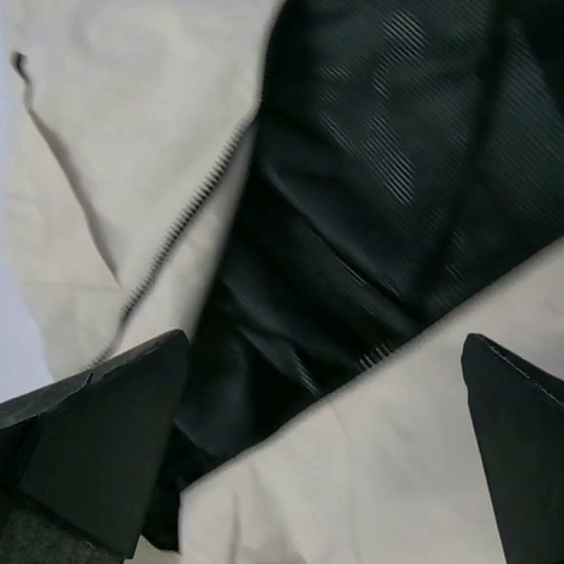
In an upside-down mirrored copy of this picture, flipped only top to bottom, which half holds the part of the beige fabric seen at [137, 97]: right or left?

left

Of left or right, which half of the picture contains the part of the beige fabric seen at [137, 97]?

left

